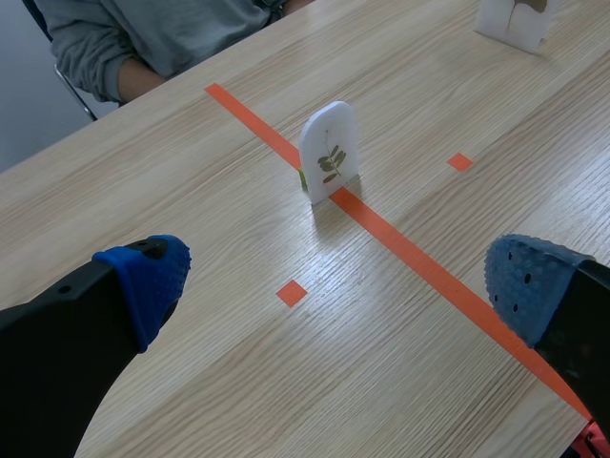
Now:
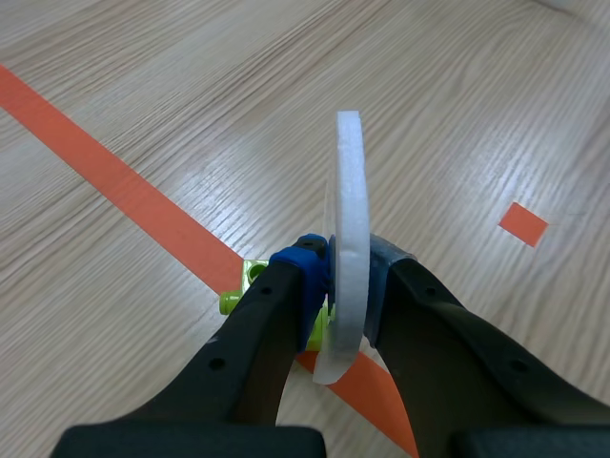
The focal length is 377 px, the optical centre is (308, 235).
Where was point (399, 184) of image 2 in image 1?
[402, 143]
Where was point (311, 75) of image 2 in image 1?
[368, 92]
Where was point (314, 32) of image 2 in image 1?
[374, 71]
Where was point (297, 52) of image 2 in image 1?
[363, 81]
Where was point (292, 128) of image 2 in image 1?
[353, 117]
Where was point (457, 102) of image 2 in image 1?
[445, 105]
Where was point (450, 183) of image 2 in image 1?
[429, 143]
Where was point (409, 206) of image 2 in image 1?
[404, 153]
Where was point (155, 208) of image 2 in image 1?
[286, 148]
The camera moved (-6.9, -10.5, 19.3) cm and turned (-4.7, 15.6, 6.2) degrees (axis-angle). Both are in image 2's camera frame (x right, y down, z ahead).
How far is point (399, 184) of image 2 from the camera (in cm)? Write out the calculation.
Same point in image 1: (402, 143)
Lens distortion: small
Corrected for the turn = (402, 143) rotated by (4.7, -15.6, -6.2) degrees = (287, 108)
Disparity in x = 287 − 399 = -112 px
Pixels from centre = 287 − 308 = -21 px
Depth = (focal length × move right − pixels from centre × move ahead) / disparity = (377 × (-6.9) − (-21) × 19.3) / (-112) = (-2601.3 − (-405.3)) / (-112) = -2196 / (-112) = 19.6 cm
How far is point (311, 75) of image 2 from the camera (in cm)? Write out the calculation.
Same point in image 1: (368, 92)
Lens distortion: small
Corrected for the turn = (368, 92) rotated by (4.7, -15.6, -6.2) degrees = (247, 55)
Disparity in x = 247 − 311 = -64 px
Pixels from centre = 247 − 308 = -61 px
Depth = (focal length × move right − pixels from centre × move ahead) / disparity = (377 × (-6.9) − (-61) × 19.3) / (-64) = (-2601.3 − (-1177.3)) / (-64) = -1424 / (-64) = 22.2 cm
